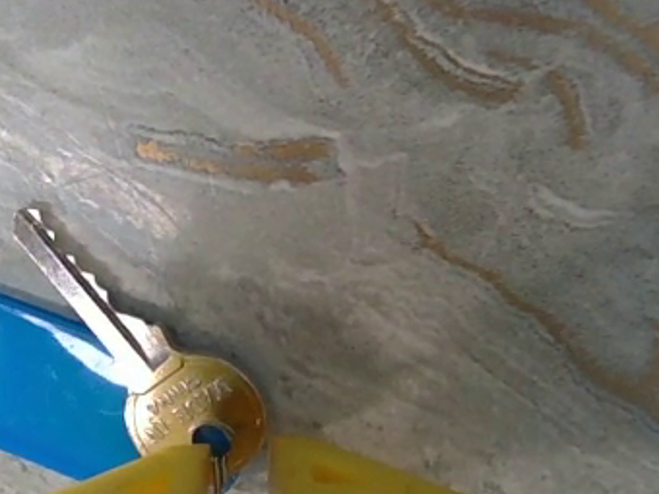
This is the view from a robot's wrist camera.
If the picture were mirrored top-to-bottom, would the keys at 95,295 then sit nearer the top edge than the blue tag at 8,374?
no
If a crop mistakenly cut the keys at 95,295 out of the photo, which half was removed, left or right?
left
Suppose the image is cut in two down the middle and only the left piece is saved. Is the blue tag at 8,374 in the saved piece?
yes
